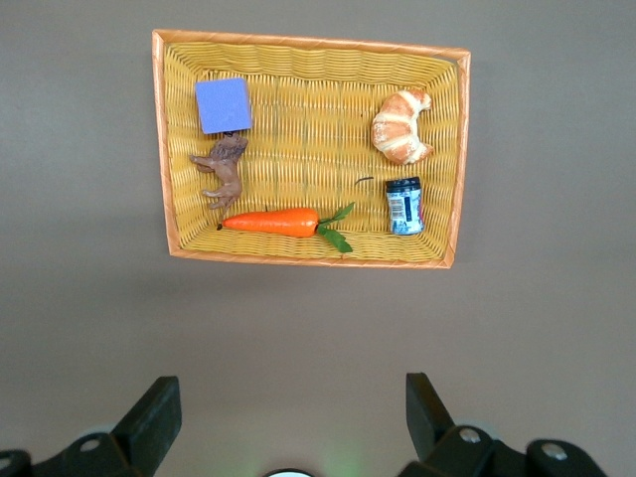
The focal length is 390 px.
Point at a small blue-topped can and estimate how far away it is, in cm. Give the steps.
Pixel: (402, 191)
Edges: (402, 179), (407, 234)
Span in pixels = sqrt((407 - 402)^2 + (234 - 179)^2) = 55 px
Real span: about 7.7 cm
Distance from the camera = focal length * real span / span in pixels = 390 * 7.7 / 55 = 54.6 cm
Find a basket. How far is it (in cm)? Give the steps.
Pixel: (319, 89)
Edges: (159, 143), (465, 159)
Span in pixels = sqrt((465 - 159)^2 + (159 - 143)^2) = 306 px
Real span: about 39.1 cm
Distance from the camera = focal length * real span / span in pixels = 390 * 39.1 / 306 = 49.8 cm
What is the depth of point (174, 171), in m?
0.498
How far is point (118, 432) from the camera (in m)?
0.114
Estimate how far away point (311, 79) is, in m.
0.528
